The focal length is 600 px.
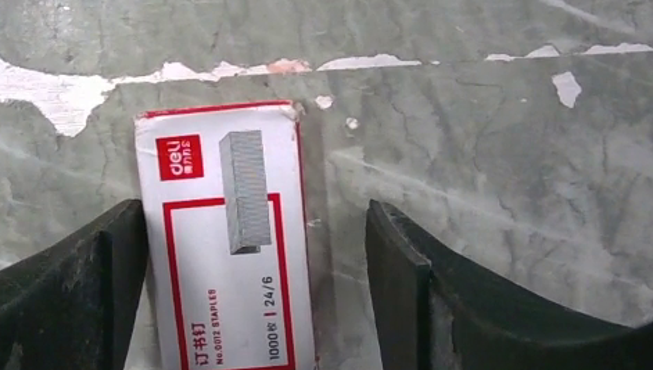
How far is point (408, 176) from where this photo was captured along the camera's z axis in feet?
0.51

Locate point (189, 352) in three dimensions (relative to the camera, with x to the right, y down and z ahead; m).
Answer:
(-0.034, 0.041, 0.150)

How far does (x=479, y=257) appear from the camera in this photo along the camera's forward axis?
160mm

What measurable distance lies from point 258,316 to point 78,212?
5.3 cm

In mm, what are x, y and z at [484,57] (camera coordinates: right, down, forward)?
(39, -32, 150)

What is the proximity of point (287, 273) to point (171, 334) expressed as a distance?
0.108 ft

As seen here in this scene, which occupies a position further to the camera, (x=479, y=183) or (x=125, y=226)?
(x=479, y=183)

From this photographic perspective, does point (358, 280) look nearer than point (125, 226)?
No

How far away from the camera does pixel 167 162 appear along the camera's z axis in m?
0.14

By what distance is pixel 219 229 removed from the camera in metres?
0.14

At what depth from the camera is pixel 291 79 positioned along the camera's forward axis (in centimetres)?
14.8

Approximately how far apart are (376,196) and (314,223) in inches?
0.68

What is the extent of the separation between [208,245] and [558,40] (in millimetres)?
99

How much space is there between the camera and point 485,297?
0.09m

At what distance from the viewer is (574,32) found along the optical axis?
0.15m

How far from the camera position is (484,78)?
0.496ft

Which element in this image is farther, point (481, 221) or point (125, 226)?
point (481, 221)

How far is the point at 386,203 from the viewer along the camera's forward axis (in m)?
0.15

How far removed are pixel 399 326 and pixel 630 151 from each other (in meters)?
0.09

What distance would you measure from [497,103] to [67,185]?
11.0 centimetres

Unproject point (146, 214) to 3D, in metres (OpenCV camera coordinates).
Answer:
(-0.044, 0.007, 0.143)
